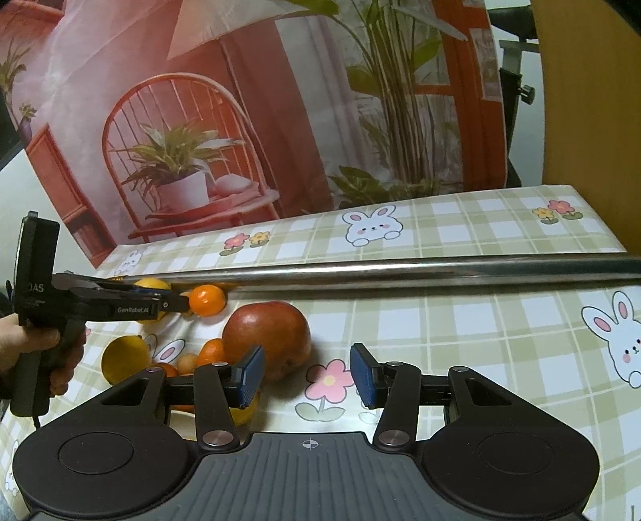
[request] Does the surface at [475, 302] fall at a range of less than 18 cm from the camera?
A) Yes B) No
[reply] B)
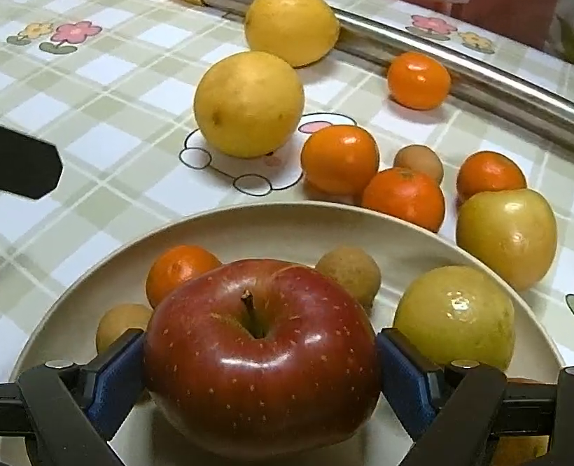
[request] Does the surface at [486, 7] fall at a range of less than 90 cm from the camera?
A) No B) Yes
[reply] B)
